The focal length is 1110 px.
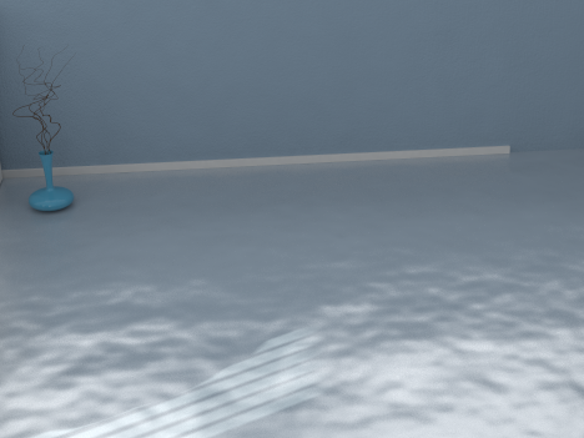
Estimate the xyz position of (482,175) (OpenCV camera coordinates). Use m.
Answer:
(1.22, -0.28, 7.00)

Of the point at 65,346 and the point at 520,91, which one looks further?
the point at 520,91

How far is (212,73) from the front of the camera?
6946mm

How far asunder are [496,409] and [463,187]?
2326mm

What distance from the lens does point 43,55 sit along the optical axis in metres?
6.82

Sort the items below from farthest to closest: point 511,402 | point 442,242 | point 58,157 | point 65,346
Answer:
point 58,157 → point 442,242 → point 65,346 → point 511,402

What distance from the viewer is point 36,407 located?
4895mm

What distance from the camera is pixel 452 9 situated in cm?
688

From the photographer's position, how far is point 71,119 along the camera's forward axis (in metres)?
7.01

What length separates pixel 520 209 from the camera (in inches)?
257

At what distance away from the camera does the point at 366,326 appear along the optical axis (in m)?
5.40

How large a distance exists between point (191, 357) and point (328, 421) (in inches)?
31.9

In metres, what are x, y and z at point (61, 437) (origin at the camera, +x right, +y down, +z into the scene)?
(-0.94, 0.89, 4.70)

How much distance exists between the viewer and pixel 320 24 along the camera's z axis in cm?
686

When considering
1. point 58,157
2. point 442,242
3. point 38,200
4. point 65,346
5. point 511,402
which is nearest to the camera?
point 511,402

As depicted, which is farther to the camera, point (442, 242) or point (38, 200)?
point (38, 200)

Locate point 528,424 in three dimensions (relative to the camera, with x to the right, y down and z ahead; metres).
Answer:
(1.00, 0.87, 4.64)

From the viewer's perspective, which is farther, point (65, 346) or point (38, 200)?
point (38, 200)

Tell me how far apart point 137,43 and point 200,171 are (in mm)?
912

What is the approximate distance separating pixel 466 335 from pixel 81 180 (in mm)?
2905

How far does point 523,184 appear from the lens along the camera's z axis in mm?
6864

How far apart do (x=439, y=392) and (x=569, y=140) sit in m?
3.03

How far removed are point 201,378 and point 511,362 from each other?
1.41m
